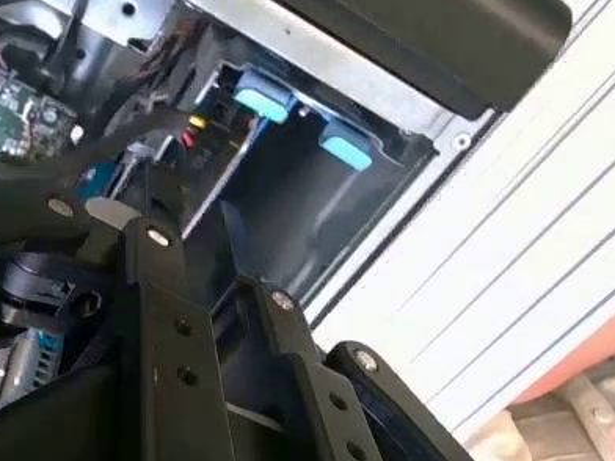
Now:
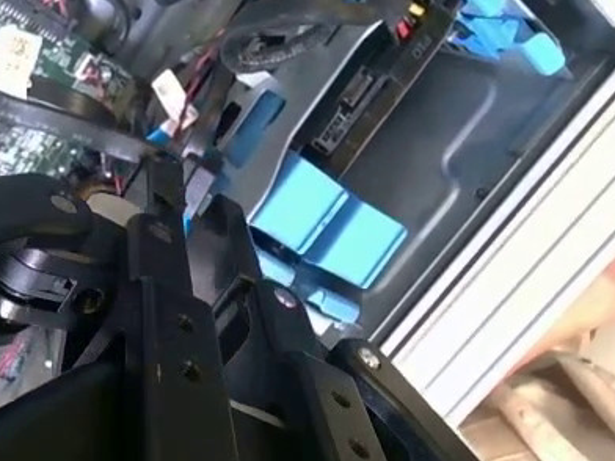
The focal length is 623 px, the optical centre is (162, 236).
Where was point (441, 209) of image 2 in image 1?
[301, 275]
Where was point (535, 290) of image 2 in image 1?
[566, 301]
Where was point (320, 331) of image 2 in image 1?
hidden
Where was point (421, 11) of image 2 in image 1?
[201, 123]
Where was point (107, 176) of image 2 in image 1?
hidden
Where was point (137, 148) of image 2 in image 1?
out of view
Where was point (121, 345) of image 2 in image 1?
on the gripper
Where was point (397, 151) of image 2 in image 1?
[291, 204]
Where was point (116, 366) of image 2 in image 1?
on the gripper
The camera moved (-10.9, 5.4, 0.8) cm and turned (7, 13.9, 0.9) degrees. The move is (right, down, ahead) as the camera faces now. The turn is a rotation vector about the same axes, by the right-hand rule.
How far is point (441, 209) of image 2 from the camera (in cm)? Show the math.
Same point in image 1: (301, 275)
Lens distortion: small
Without the rotation = (301, 275) rotated by (-7, -13.9, -0.9) degrees = (150, 350)
Parallax in x = 150 − 441 = -291 px
Pixels from centre = 150 − 162 = -12 px
Depth = (focal length × move right − pixels from centre × move ahead) ÷ parallax = (623 × (-10.9) − (-12) × 0.8) ÷ (-291) = (-6790.7 − (-9.6)) ÷ (-291) = -6781.1 ÷ (-291) = 23.3 cm
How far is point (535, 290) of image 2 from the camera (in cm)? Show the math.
Same point in image 1: (566, 301)
Lens distortion: small
Without the rotation = (566, 301) rotated by (-7, -13.9, -0.9) degrees = (384, 363)
Parallax in x = 384 − 535 = -151 px
Pixels from centre = 384 − 162 = 222 px
Depth = (focal length × move right − pixels from centre × move ahead) ÷ parallax = (623 × (-10.9) − 222 × 0.8) ÷ (-151) = (-6790.7 − 177.6) ÷ (-151) = -6968.3 ÷ (-151) = 46.1 cm
